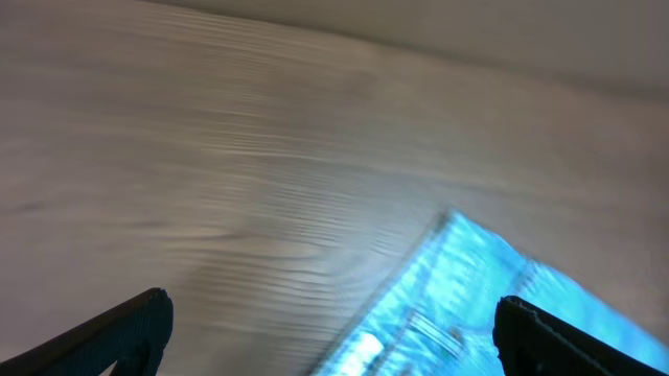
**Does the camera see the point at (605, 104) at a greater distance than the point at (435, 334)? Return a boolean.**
true

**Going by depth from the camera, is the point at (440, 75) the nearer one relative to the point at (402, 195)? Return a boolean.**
false

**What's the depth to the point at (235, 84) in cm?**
37.2 centimeters

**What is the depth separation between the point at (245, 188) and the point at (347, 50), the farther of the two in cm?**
6.7 centimeters

